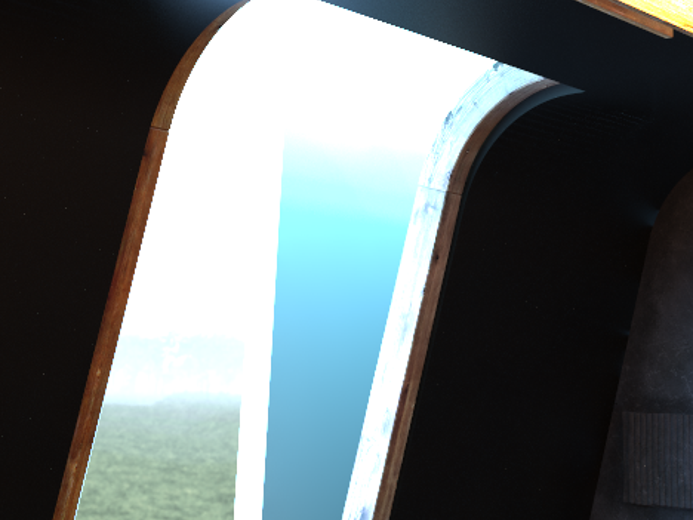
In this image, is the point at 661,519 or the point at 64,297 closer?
the point at 64,297

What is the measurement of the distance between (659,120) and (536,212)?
2.38 ft

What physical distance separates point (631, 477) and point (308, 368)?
1741 mm

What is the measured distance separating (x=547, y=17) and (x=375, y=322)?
9.94ft

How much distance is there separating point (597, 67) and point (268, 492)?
2754 millimetres

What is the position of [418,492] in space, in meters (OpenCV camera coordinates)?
(0.32, 1.02, 6.04)

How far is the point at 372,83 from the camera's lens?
722 cm

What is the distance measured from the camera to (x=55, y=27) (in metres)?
4.16

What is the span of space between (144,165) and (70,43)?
59cm

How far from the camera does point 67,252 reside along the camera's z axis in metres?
4.49

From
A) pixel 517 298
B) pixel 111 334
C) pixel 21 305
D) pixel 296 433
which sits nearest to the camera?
pixel 21 305

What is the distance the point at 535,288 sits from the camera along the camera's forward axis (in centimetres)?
634

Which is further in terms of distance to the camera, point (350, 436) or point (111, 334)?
point (350, 436)

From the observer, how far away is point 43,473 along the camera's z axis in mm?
4642

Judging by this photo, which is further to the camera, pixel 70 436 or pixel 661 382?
pixel 661 382

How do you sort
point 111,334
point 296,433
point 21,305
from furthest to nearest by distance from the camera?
point 296,433 → point 111,334 → point 21,305

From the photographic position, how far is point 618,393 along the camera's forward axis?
276 inches

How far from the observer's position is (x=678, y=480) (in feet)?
21.9

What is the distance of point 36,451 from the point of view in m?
4.60

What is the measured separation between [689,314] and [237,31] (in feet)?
8.92

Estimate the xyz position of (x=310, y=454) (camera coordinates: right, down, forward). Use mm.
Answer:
(-180, 953, 6767)

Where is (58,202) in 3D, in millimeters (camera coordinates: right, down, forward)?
(-970, -197, 4422)

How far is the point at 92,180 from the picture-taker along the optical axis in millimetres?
4490
